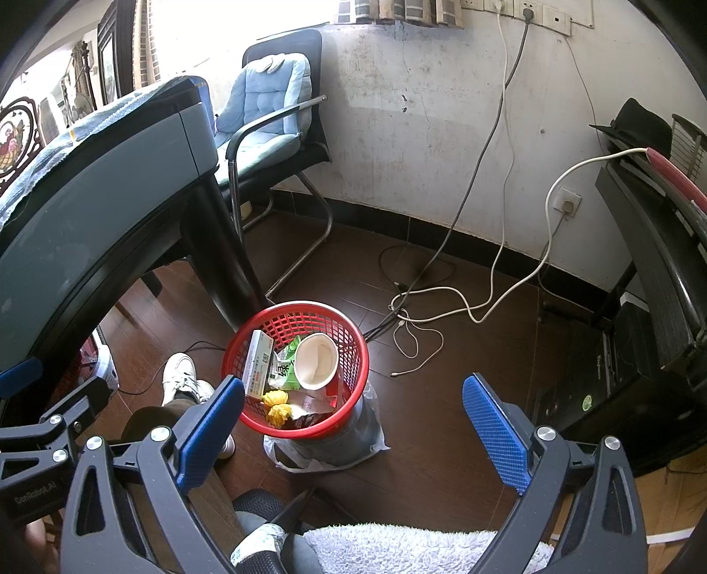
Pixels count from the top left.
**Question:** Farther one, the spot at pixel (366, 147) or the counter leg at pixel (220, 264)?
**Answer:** The spot at pixel (366, 147).

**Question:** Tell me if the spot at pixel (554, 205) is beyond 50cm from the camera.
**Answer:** Yes.

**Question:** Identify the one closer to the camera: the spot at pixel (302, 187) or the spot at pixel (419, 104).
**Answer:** The spot at pixel (419, 104).

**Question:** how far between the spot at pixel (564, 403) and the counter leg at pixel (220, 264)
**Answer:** 78.3cm.

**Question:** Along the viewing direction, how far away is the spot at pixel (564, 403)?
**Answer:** 49.4cm.

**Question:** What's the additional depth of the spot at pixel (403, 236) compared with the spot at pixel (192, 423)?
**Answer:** 103.9cm.

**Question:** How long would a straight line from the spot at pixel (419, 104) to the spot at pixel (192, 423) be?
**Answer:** 95.3cm.

